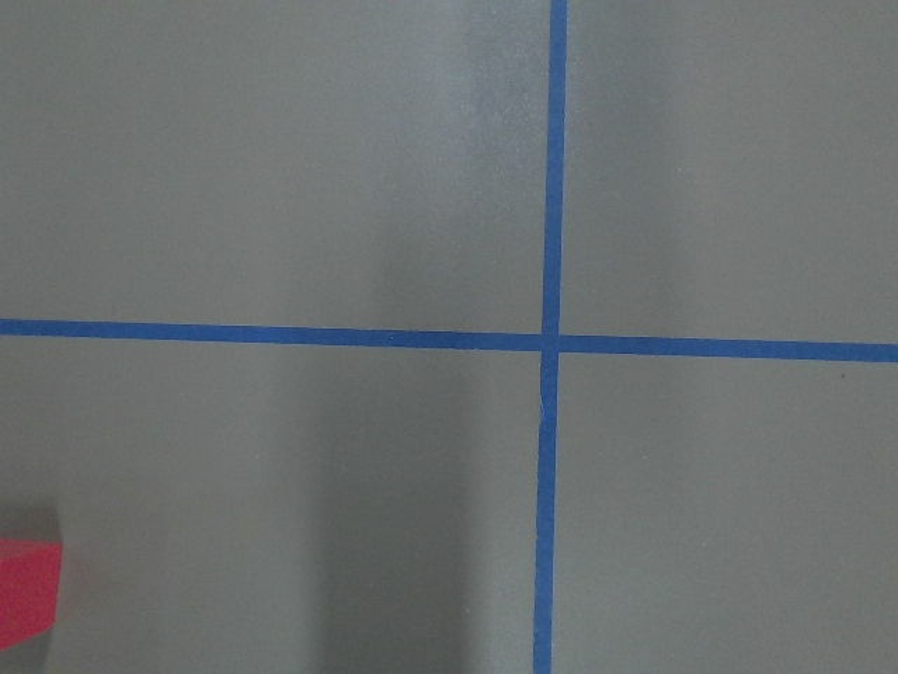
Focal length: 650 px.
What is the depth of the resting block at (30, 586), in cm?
36.0
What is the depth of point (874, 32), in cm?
37.7
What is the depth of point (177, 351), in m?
0.396
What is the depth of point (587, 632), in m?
0.360
